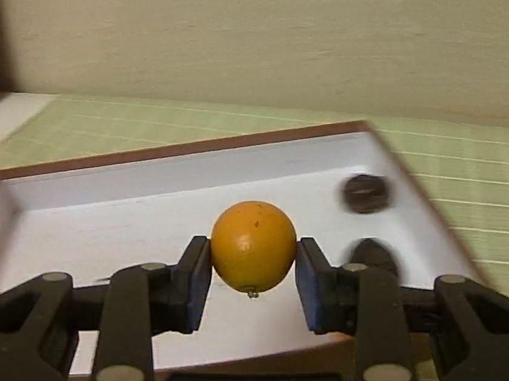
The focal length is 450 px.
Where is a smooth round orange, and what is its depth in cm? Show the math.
Position in the image: (253, 245)
Edges: (239, 291), (264, 202)
Size in pixels = √((264 − 239)² + (291 − 202)²) = 92 px
Physical size ≈ 3.1 cm
Depth = focal length × physical size ÷ size in pixels = 450 × 3.1 ÷ 92 = 15.2 cm
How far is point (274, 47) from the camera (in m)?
0.509
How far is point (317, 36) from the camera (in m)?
0.488
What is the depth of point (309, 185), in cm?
38.0
